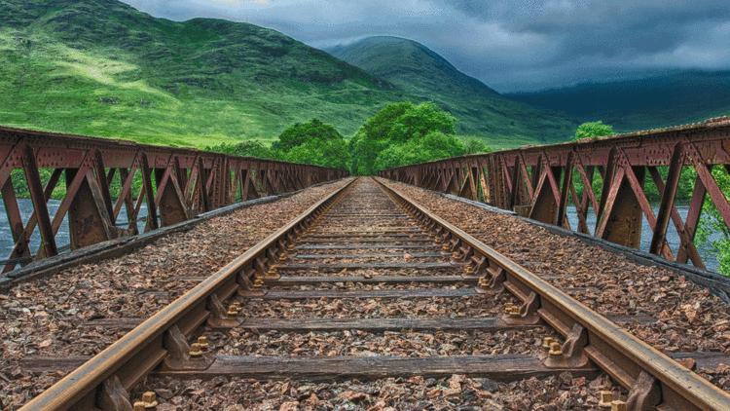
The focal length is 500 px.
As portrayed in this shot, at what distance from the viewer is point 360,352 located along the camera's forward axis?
3.21 m

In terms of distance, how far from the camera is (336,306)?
422 centimetres

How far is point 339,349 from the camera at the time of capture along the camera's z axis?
3258 millimetres

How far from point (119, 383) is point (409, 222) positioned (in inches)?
330

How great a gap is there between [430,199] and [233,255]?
11775 mm

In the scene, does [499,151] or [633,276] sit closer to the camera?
[633,276]

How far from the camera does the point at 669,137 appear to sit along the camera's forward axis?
5840 mm

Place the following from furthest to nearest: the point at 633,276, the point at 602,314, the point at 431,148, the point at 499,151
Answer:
the point at 431,148
the point at 499,151
the point at 633,276
the point at 602,314

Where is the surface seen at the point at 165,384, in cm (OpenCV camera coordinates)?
(-111, 99, 276)

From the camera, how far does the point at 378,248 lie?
7.22m

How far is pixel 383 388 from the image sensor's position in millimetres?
2684

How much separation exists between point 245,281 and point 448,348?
7.39 ft

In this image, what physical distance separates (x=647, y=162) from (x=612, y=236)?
1543 mm

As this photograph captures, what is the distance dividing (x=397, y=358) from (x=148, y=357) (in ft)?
4.78

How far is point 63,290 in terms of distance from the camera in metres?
4.72

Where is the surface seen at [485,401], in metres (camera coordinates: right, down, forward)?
(0.62, 1.01, 2.55)

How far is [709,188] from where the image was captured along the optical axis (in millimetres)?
5152

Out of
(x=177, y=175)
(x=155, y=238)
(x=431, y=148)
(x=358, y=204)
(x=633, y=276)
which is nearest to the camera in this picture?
(x=633, y=276)

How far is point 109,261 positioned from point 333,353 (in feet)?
13.7

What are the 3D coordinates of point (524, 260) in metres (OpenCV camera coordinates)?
(2.00, 0.69, 6.21)

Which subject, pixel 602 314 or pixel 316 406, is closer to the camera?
pixel 316 406

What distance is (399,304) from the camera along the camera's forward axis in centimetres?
432

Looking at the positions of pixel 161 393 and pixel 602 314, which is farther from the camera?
pixel 602 314
